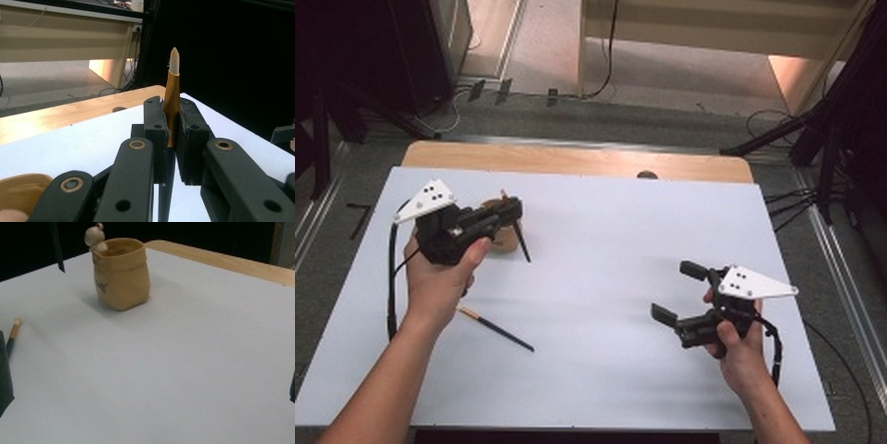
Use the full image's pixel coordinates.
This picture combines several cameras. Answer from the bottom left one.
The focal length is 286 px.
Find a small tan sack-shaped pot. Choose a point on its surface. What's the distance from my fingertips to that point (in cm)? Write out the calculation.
Where the fingertips would meet: pixel (158, 367), depth ≈ 11.2 cm
Small tan sack-shaped pot: pixel (121, 273), depth ≈ 36.0 cm
Forward = object depth − fingertip depth = 36.0 − 11.2 = 24.8 cm
Right of the fingertips ≈ -2.7 cm
Down from the fingertips ≈ -10.3 cm
Straight-line distance = √(forward² + right² + down²) = √(24.8² + (-2.7)² + (-10.3)²) = 27.0 cm
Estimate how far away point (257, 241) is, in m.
1.400
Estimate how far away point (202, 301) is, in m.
0.388
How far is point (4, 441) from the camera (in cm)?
23.7
